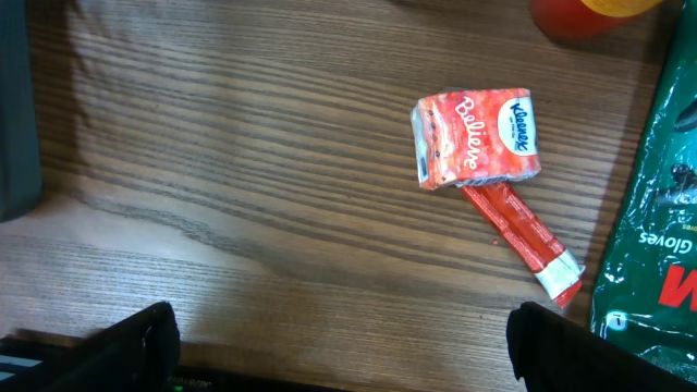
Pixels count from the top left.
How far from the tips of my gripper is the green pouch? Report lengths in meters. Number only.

0.259

